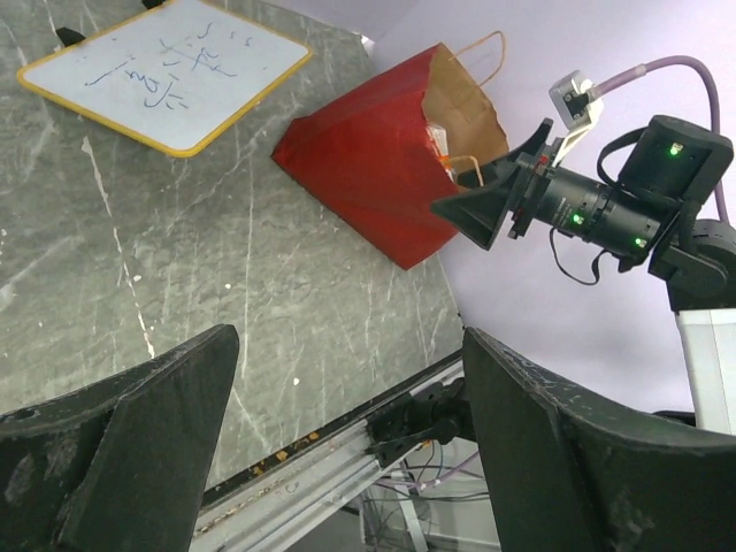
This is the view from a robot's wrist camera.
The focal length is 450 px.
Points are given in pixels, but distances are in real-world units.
> Can you estimate how far the spot at pixel (583, 369) is from the spot at pixel (104, 516)? Tell me briefly.
My estimate is 88.8 cm.
> Compute the depth of the spot at pixel (242, 158) in camera coordinates. Tell me briefly.
Its depth is about 66.3 cm.
> How far does the camera sit from the spot at pixel (123, 56)? Tell me briefly.
It's roughly 51.8 cm from the lens.
> quick q: the spot at pixel (583, 369) under 160 cm from the cam? (Y/N)
Y
> The spot at pixel (213, 315) — depth? Tell me briefly.
That's 56.5 cm.
> Depth check: is the spot at pixel (104, 516) in front of the spot at pixel (237, 89) from the camera's point of view? (Y/N)
Y
> For the log: distance between the spot at pixel (123, 56) and the spot at pixel (213, 315)? Tell me briefly.
Estimated: 32.1 cm.
> depth from camera for the spot at pixel (283, 403)
Tell me briefly.
It's about 59.8 cm away.
